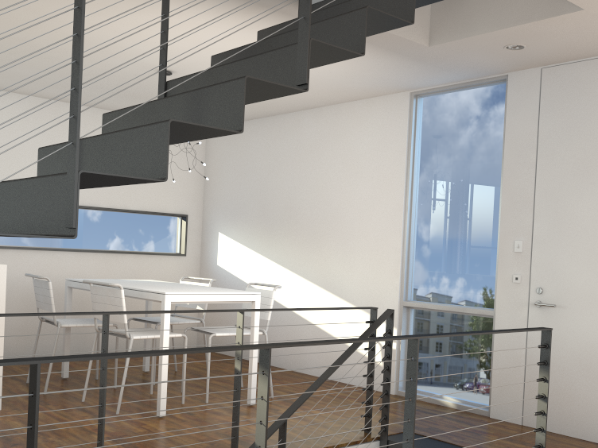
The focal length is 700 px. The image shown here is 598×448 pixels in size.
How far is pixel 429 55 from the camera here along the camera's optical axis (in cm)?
424

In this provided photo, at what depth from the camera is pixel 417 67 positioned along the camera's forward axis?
453 cm

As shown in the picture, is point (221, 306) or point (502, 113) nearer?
point (502, 113)

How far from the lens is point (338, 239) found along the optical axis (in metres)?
5.59

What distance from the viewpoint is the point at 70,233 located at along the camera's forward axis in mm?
1755

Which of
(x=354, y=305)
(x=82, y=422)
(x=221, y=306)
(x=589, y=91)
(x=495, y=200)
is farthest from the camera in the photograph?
(x=221, y=306)

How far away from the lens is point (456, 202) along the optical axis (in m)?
4.85

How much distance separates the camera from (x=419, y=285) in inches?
198

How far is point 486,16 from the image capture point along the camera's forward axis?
3.81m

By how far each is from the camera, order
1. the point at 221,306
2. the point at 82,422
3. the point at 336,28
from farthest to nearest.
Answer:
1. the point at 221,306
2. the point at 82,422
3. the point at 336,28

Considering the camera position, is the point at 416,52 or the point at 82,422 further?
the point at 416,52

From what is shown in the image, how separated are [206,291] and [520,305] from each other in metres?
1.95

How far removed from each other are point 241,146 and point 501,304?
309cm

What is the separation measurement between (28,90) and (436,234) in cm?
344

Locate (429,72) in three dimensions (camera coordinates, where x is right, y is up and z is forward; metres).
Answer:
(0.84, 0.98, 4.63)

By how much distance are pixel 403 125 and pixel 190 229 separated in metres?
2.67

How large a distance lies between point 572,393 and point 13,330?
434cm

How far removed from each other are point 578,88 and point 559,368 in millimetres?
1640

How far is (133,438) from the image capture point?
3.53 m

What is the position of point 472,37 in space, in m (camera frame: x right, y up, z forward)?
(0.94, 1.00, 3.89)

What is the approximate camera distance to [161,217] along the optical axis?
269 inches

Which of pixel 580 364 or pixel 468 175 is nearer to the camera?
pixel 580 364

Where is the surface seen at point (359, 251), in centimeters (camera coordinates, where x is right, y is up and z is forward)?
(46, -21, 541)
